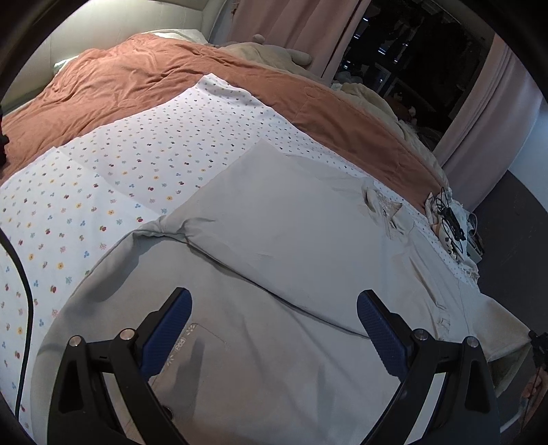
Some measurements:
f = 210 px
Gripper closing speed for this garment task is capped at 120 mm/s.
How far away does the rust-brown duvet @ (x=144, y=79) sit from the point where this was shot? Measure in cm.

39.2

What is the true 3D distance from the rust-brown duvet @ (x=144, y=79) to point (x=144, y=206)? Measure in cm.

48.1

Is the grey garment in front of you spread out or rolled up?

Spread out

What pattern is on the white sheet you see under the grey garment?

Small scattered dark motifs

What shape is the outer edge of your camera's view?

Rounded, like a circle

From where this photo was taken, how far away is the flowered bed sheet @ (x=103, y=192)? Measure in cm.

19.3

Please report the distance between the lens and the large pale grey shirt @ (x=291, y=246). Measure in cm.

25.2

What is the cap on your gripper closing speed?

120 mm/s

